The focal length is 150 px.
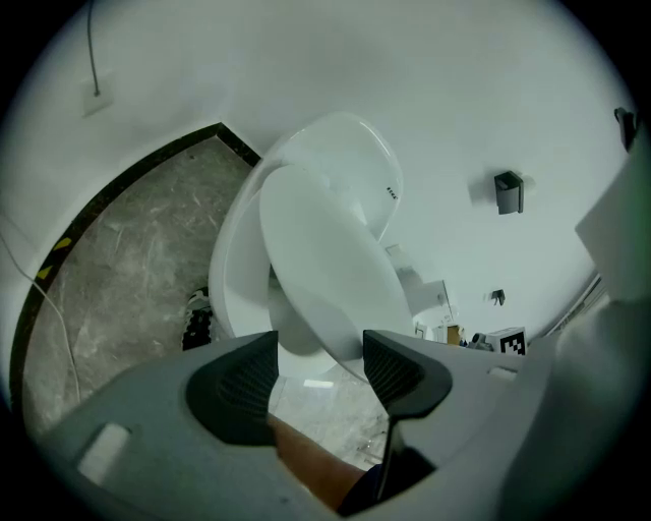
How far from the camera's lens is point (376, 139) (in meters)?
0.323

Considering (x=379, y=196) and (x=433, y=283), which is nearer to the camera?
(x=379, y=196)

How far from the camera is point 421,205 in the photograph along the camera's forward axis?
0.680 meters

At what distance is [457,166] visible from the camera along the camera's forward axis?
0.482 meters

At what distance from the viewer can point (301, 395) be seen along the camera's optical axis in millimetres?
619

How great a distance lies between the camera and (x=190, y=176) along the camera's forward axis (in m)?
0.511

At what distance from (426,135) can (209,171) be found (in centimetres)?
97.4

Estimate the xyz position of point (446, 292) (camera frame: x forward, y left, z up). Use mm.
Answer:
(778, -733, -207)

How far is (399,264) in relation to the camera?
1.057m

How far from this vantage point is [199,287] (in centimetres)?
47.5

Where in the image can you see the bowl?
(229, 289)

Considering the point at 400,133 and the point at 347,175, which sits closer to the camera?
the point at 347,175

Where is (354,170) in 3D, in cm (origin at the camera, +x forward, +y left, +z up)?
(39.1, -8.3, 24.6)

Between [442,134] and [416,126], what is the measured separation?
114 mm

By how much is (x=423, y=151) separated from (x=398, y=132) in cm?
13.1

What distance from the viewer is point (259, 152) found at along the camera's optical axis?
26.97 inches

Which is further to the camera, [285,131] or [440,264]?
[440,264]

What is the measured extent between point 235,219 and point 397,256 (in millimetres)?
1015
